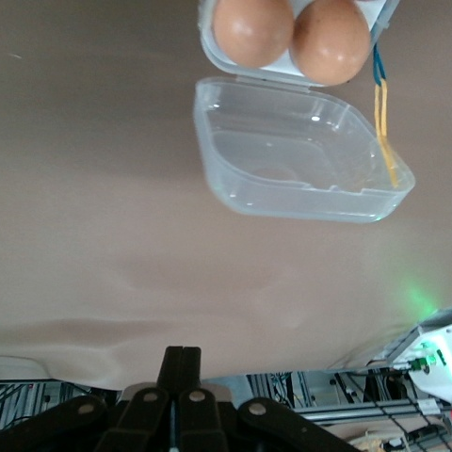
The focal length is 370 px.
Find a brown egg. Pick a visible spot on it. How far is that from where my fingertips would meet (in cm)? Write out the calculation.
Where the fingertips would meet: at (182, 368), depth ≈ 16.4 cm
Brown egg: at (251, 28), depth ≈ 18.5 cm
Ahead = object depth - fingertip depth = 18.5 - 16.4 = 2.1 cm
Right of the fingertips ≈ 3.4 cm
Down from the fingertips ≈ -16.5 cm
Straight-line distance = √(ahead² + right² + down²) = √(2.1² + 3.4² + (-16.5)²) = 17.0 cm
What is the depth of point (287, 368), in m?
0.778
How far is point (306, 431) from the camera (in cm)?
9.9
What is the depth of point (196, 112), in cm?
24.5
